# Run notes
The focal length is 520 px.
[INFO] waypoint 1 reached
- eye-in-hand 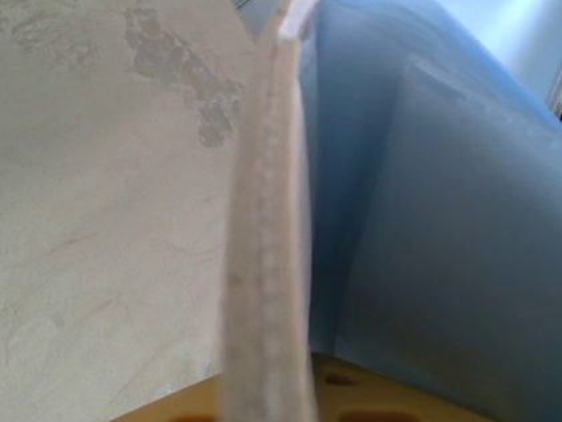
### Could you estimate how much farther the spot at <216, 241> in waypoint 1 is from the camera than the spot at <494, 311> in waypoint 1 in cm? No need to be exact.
37 cm.

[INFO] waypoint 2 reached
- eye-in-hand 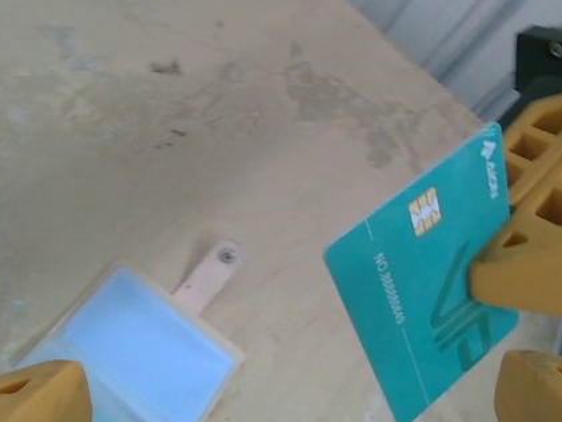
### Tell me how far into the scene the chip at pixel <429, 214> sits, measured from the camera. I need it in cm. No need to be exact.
12 cm.

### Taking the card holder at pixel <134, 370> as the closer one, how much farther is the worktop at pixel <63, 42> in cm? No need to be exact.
12 cm.

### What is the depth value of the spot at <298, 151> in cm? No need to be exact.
48 cm.

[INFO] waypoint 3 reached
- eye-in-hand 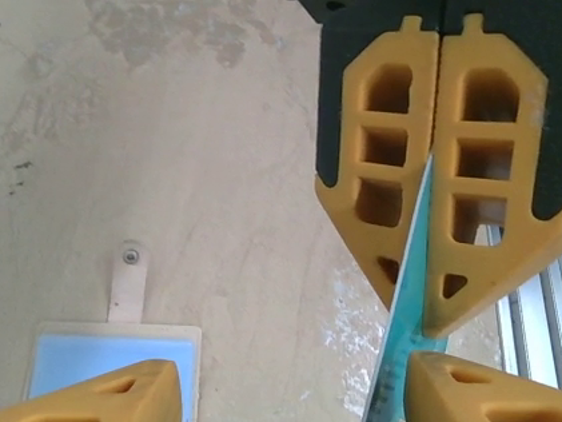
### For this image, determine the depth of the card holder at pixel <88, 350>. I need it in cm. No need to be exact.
34 cm.

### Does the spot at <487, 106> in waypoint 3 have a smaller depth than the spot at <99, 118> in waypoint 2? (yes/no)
Yes.

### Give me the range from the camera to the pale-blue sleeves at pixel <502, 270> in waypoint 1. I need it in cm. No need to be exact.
6 cm.

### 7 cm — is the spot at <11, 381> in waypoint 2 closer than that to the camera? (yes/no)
No.

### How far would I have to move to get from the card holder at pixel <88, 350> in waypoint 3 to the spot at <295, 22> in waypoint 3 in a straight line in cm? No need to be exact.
37 cm.

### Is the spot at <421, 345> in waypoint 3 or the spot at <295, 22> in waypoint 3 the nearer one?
The spot at <421, 345> in waypoint 3.

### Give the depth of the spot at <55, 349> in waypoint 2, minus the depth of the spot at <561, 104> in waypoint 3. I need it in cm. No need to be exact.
21 cm.

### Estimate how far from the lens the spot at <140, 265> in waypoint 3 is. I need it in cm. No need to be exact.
35 cm.

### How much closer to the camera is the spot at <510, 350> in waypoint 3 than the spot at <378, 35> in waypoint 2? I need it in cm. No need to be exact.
28 cm.

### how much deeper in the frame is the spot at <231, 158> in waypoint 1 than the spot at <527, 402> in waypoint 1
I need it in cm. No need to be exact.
43 cm.

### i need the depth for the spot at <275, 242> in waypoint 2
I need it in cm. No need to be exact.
41 cm.

